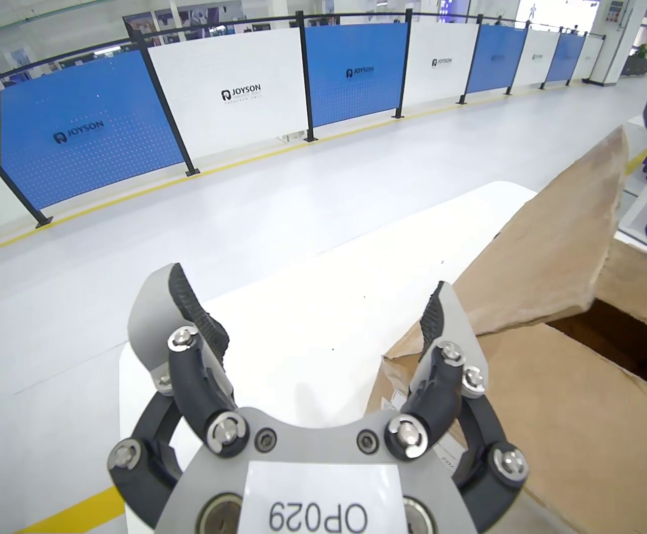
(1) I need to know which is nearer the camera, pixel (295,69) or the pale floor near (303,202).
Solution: The pale floor near (303,202)
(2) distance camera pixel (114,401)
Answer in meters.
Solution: 0.941 meters
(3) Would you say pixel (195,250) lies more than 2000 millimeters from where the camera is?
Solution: No
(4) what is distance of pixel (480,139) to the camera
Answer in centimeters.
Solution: 259.5 centimeters
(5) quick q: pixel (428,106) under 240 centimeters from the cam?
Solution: No
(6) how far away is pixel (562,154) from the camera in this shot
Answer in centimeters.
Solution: 228.8 centimeters
